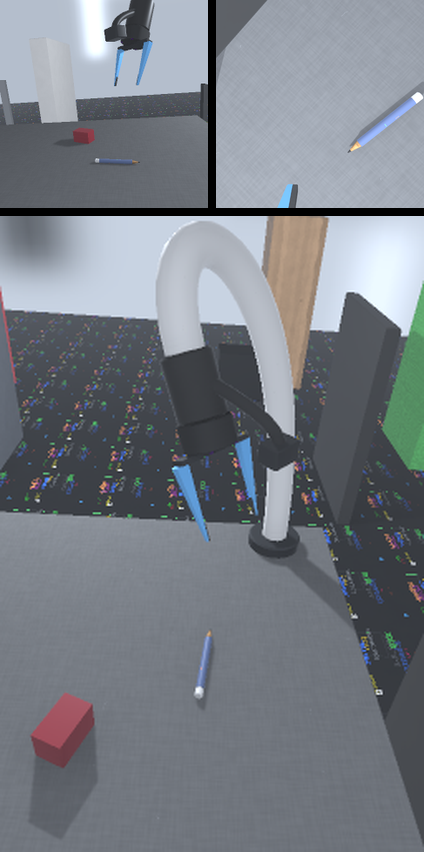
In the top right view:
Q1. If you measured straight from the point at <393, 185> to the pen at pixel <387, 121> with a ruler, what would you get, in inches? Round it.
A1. Estimated: 3 in.

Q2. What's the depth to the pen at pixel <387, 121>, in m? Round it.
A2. It's roughly 0.28 m from the lens.

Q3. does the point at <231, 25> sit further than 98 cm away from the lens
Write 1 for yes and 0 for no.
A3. 0

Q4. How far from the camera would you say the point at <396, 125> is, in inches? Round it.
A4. Looks like 11 in.

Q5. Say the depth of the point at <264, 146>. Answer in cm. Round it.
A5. 30 cm.

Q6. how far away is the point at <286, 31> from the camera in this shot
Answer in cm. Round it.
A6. 30 cm, roughly.

